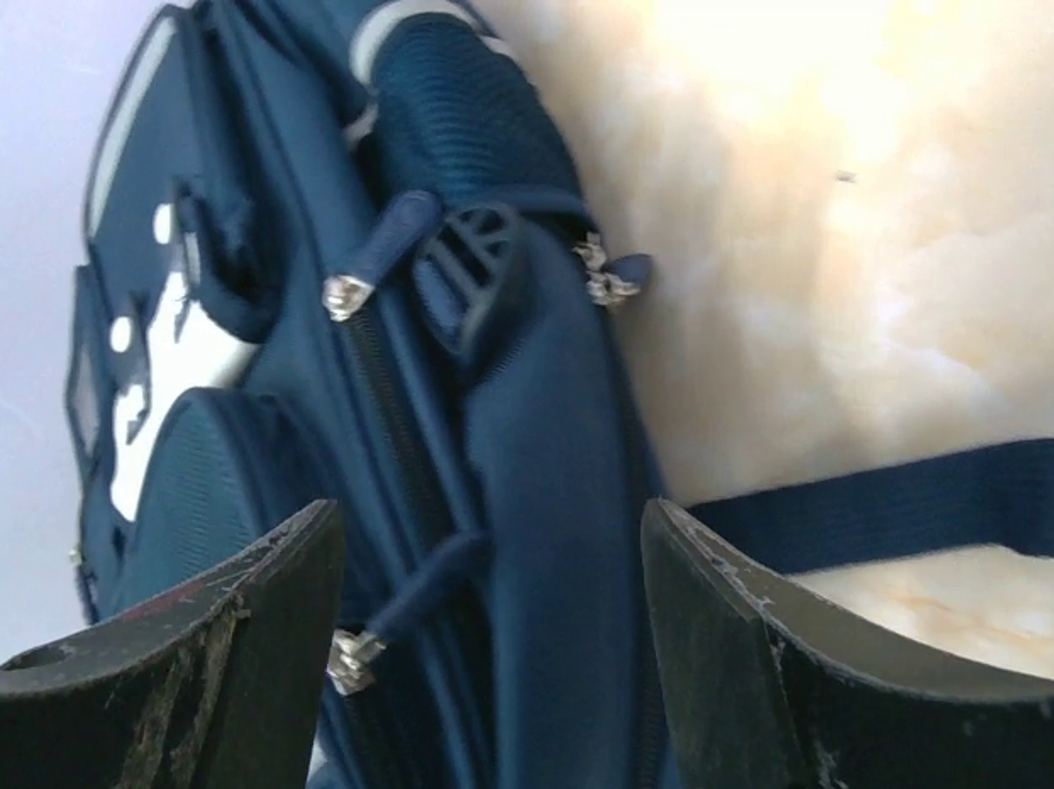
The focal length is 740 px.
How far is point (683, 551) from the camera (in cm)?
11.5
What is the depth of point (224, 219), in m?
0.21
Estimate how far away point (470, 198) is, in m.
0.18
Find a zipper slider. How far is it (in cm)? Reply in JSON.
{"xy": [356, 651], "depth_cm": 15.1}
